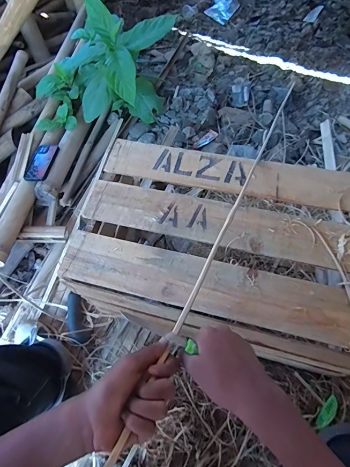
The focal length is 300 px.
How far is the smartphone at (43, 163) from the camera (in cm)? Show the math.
Opposite edges: (49, 144), (32, 181)
Physical size across the view ≈ 14.4 cm
Apparent size = √((49 − 32)² + (181 − 144)²) = 41 px
Distance from the camera = focal length × physical size / apparent size = 300 × 14.4 / 41 = 105.4 cm
